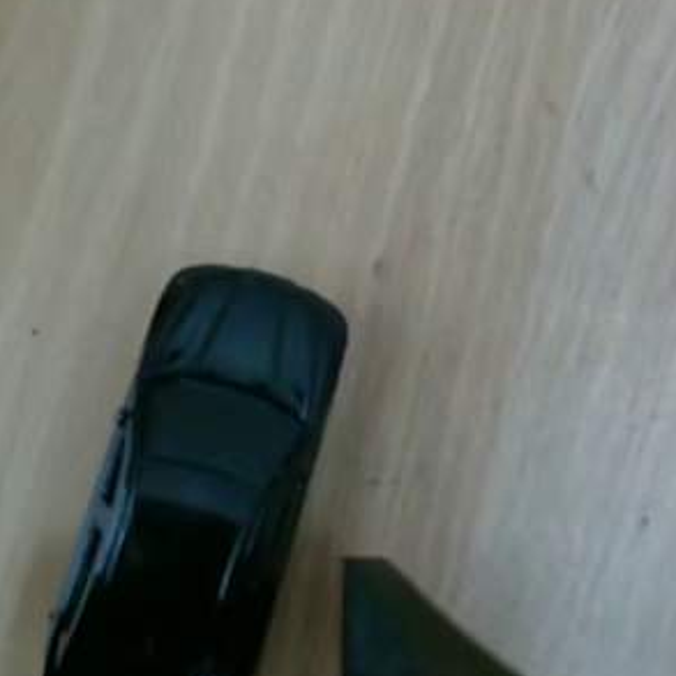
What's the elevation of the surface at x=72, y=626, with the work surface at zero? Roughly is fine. 2 cm
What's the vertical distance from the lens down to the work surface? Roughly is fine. 14 cm
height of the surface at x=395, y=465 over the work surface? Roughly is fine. 0 cm
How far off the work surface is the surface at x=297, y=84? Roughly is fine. 0 cm
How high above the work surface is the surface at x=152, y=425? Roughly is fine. 2 cm
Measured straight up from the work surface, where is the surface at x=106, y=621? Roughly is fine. 2 cm
